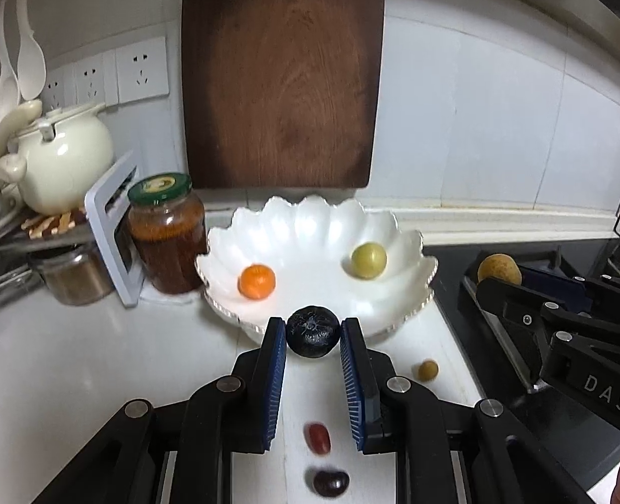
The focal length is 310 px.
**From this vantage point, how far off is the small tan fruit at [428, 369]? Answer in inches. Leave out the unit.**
11.1

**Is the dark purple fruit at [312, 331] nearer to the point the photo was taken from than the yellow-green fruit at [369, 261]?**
yes

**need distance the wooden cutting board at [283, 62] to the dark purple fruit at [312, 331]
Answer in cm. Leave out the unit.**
35.7

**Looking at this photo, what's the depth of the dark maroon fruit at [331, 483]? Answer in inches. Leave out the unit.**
7.4

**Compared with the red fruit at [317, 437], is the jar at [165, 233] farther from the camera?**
yes

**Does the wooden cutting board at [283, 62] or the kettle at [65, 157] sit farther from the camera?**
wooden cutting board

